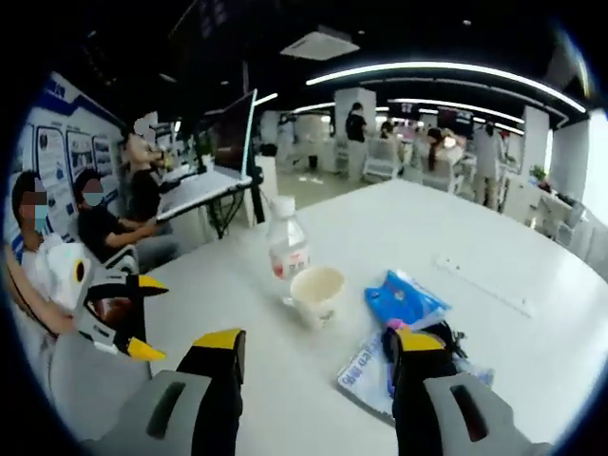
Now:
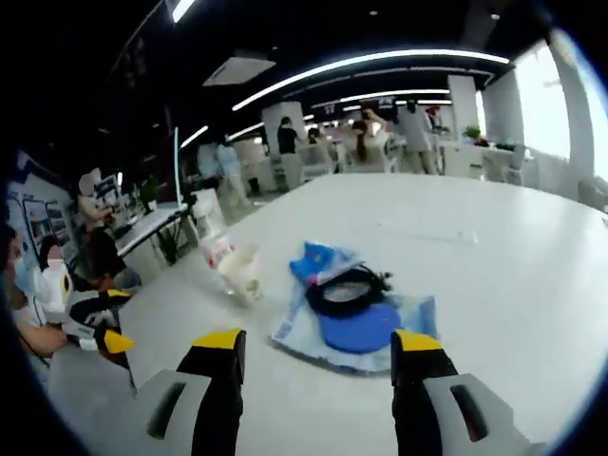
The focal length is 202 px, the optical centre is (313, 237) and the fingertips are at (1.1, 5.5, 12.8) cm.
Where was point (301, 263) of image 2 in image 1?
[379, 295]
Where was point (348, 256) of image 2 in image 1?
[433, 304]
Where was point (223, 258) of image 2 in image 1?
[298, 273]
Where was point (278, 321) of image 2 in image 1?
[349, 363]
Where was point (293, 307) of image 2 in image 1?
[367, 350]
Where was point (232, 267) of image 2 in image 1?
[308, 289]
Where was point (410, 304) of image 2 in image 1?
[478, 375]
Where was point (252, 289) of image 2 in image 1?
[325, 318]
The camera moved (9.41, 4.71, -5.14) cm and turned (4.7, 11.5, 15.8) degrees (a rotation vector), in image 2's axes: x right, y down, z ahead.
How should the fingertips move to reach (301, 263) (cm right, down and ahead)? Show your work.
Same point in image 1: (379, 295)
Lens distortion: too large to triangulate
Depth ≈ 37.2 cm
Right of the camera = (x - centre x) × depth / focal length = (301 - 313) × 37.2 / 202 = -2.2 cm
Down from the camera = (y - centre y) × depth / focal length = (263 - 237) × 37.2 / 202 = 4.8 cm
From the fingertips = (right, down, depth) - fingertips = (-2.2, 4.8, 37.2) - (1.1, 5.5, 12.8) = (-3.3, -0.7, 24.4) cm
Between the fingers? no
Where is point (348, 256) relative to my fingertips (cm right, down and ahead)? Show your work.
Same point in image 1: (433, 304)
Lens distortion: too large to triangulate
Depth ≈ 30.6 cm
Right of the camera = (x - centre x) × depth / focal length = (348 - 313) × 30.6 / 202 = 5.3 cm
Down from the camera = (y - centre y) × depth / focal length = (256 - 237) × 30.6 / 202 = 2.9 cm
From the fingertips = (right, down, depth) - fingertips = (5.3, 2.9, 30.6) - (1.1, 5.5, 12.8) = (4.2, -2.6, 17.8) cm
Between the fingers? no
